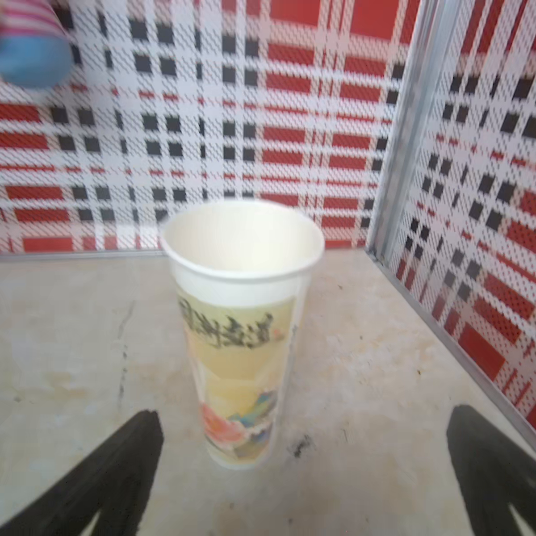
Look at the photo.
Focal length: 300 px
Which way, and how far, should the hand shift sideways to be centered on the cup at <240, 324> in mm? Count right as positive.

-30

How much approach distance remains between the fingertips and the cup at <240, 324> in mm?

56

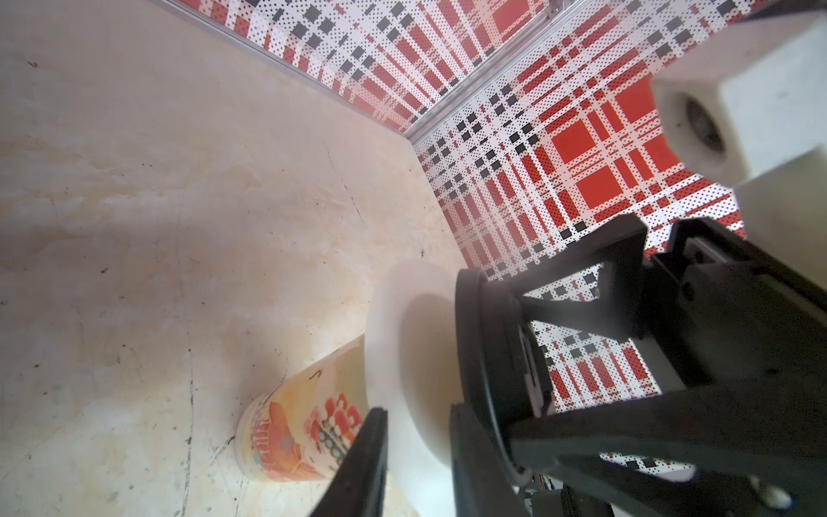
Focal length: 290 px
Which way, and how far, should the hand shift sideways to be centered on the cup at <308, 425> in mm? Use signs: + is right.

-58

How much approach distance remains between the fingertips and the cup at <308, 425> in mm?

38

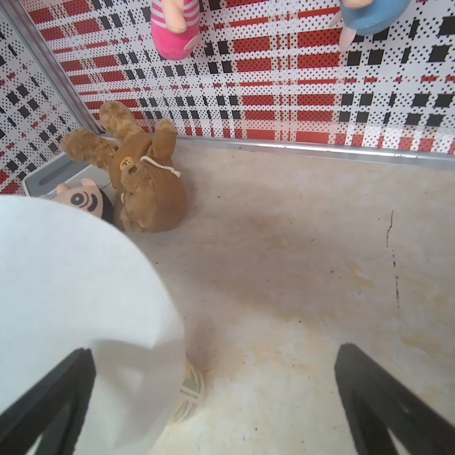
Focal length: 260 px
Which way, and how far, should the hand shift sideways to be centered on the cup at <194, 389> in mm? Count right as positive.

-20

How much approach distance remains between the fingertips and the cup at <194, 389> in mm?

104

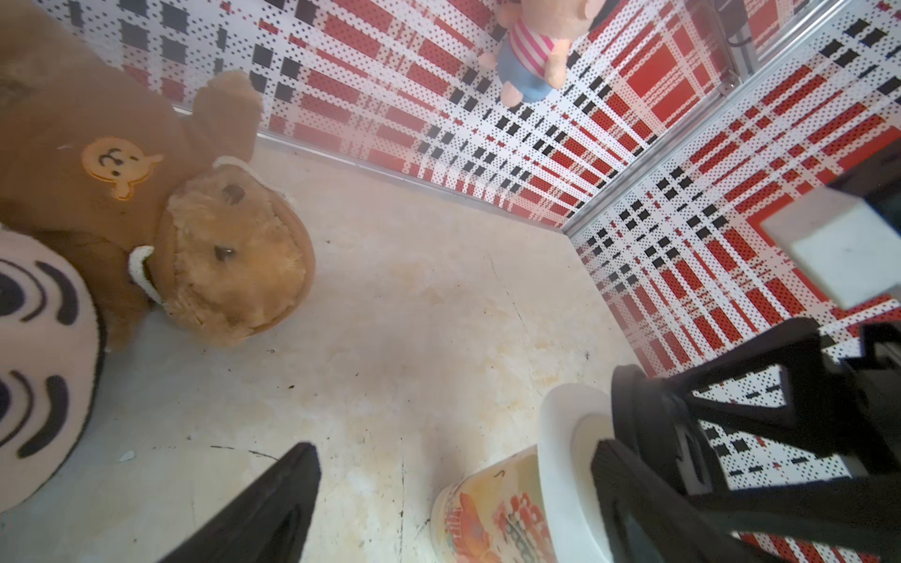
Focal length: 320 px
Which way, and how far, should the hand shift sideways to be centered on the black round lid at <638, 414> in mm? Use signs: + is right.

87

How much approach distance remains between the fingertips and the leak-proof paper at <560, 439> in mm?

58

